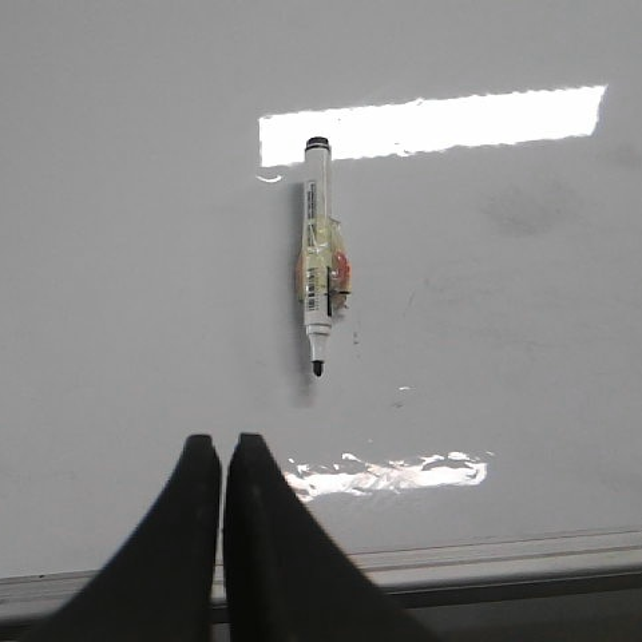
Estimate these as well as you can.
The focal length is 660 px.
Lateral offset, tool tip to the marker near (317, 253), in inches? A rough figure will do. Should be 2 inches right.
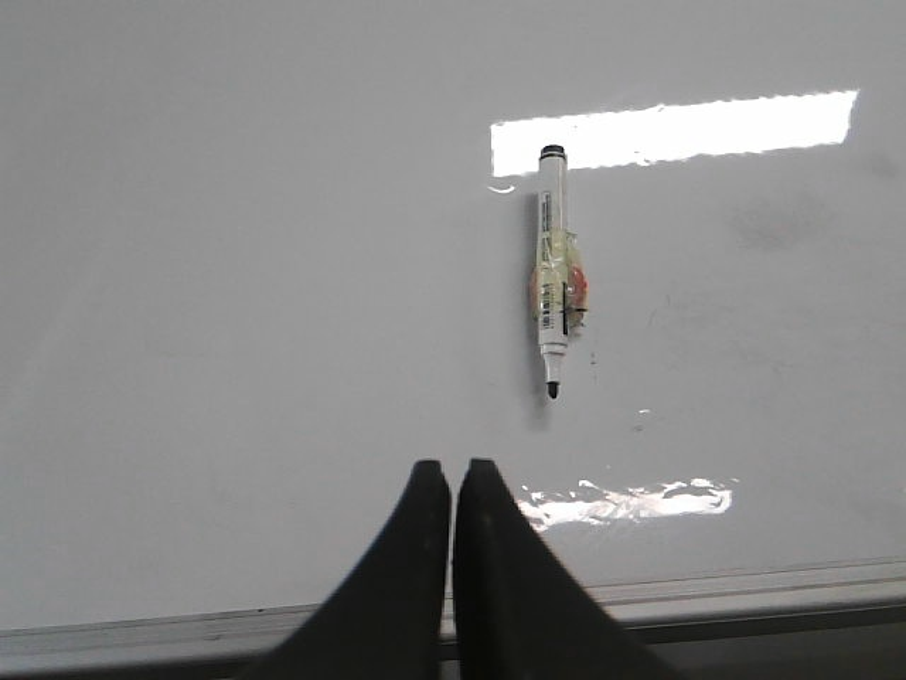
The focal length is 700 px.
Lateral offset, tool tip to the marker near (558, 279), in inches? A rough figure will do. Should be 2 inches right.
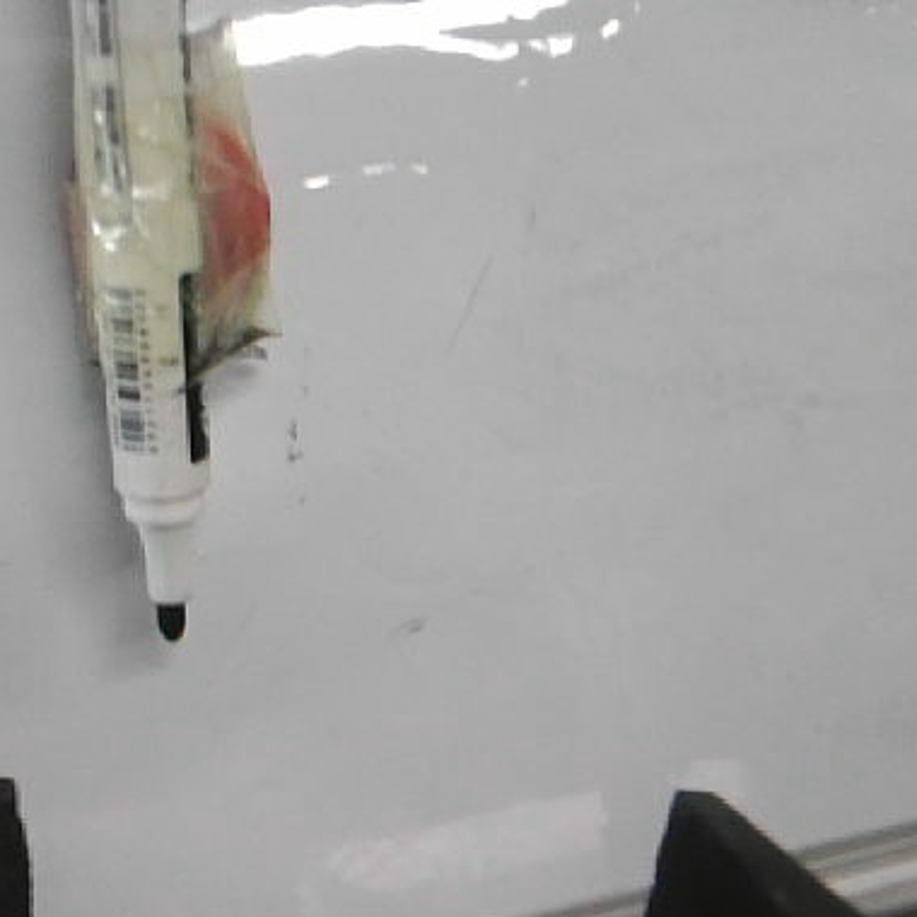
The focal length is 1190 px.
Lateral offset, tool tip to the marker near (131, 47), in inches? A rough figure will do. Should be 1 inch left.
